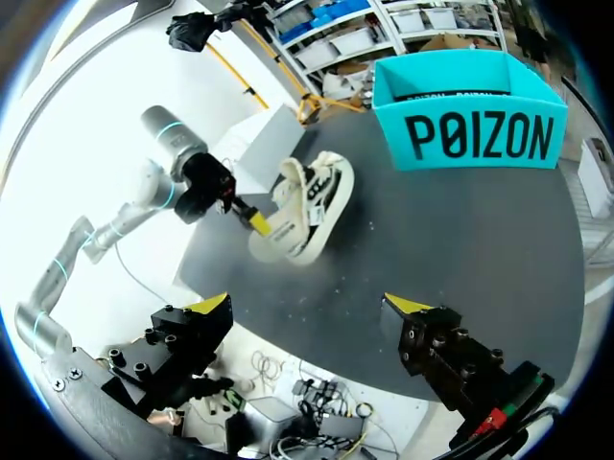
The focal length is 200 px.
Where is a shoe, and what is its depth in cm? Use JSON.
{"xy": [312, 196], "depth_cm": 36.0}
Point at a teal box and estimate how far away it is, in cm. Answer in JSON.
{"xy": [453, 107], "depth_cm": 20.7}
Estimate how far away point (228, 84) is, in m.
1.583
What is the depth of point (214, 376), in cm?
125.7
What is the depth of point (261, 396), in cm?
97.5
